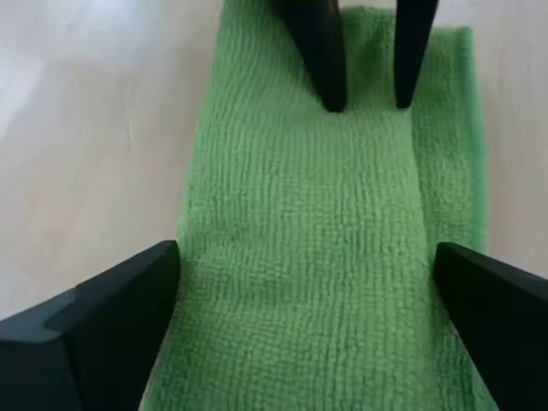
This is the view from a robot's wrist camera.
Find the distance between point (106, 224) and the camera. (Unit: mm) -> Around 134 millimeters
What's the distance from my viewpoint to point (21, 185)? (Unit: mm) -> Around 144 millimeters
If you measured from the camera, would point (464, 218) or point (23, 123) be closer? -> Point (464, 218)
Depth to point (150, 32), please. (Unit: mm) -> Around 172 millimeters
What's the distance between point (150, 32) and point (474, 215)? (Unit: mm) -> Around 157 millimeters
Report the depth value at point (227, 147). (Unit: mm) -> Around 122 millimeters
